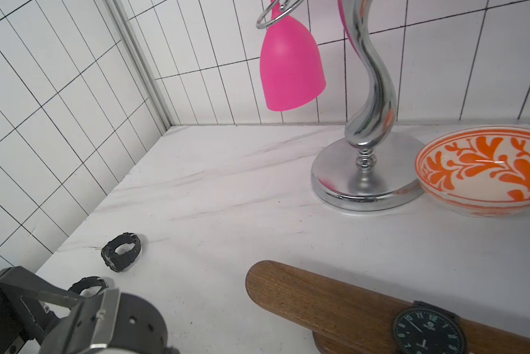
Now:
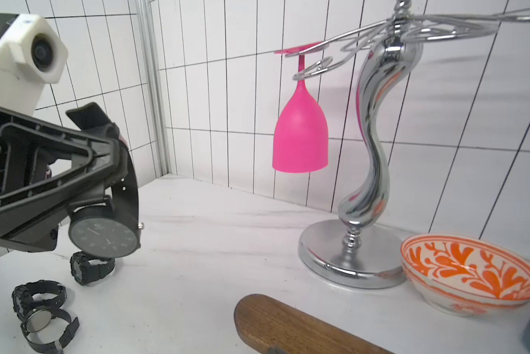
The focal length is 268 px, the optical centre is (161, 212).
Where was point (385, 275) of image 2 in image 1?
[404, 191]
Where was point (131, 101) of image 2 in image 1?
[111, 67]
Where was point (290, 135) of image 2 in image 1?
[275, 72]
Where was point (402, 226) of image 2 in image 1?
[427, 117]
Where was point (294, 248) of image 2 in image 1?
[307, 181]
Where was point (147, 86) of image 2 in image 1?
[122, 43]
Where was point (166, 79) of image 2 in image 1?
[139, 27]
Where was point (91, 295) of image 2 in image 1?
[127, 279]
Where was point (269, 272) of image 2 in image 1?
[284, 215]
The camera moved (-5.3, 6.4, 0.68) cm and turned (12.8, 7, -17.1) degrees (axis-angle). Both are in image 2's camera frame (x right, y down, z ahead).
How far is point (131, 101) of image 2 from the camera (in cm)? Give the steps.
In image 1: (111, 67)
Lens distortion: small, but non-square pixels can throw off triangulation
Estimated depth ~ 81.2 cm
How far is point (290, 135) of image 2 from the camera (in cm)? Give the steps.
In image 1: (275, 72)
Lens distortion: small, but non-square pixels can throw off triangulation
Estimated depth ~ 41.6 cm
